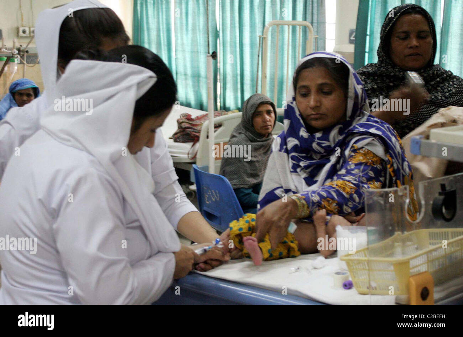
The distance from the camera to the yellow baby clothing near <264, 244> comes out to 2.07 m.
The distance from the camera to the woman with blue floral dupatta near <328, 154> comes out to 2.33 m.
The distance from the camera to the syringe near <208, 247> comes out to 2.10 m.
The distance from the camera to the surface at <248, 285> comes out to 1.96 m.
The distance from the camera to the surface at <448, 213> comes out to 1.81 m.
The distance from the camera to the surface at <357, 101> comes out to 2.29 m.
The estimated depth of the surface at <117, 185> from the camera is 1.73 m.
